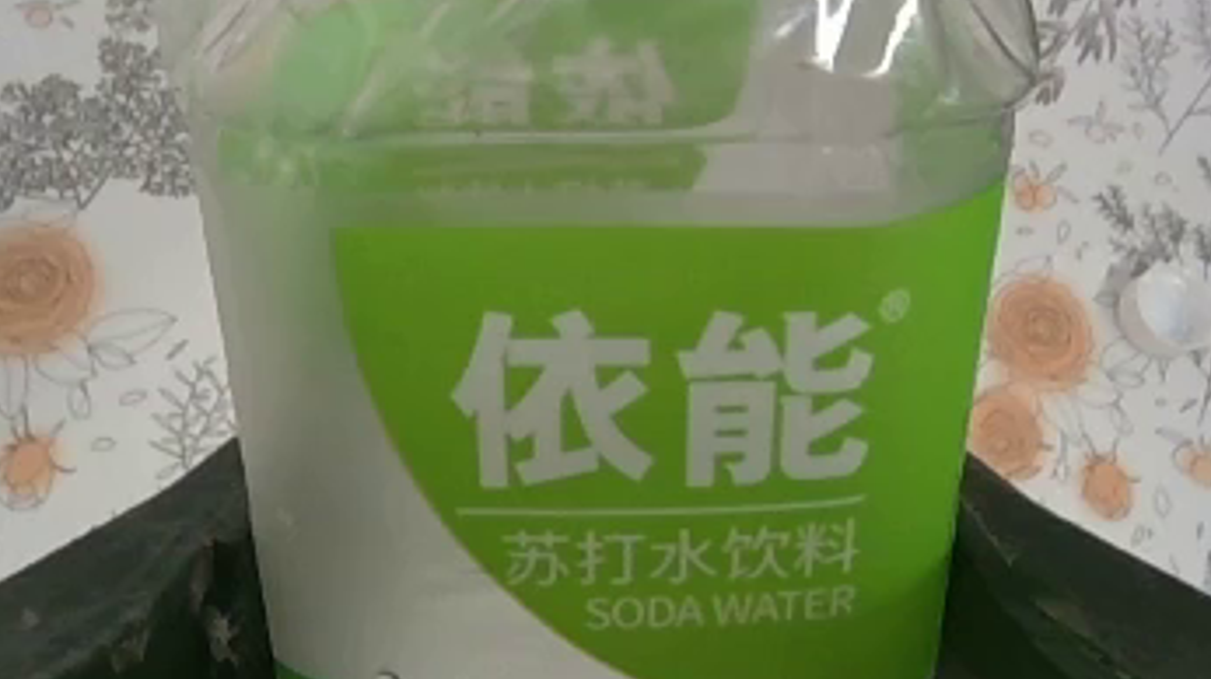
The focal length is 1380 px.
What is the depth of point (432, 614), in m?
0.090
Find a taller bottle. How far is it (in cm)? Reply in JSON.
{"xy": [596, 29], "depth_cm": 8.0}
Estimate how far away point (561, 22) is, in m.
0.081
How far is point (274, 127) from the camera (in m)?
0.083
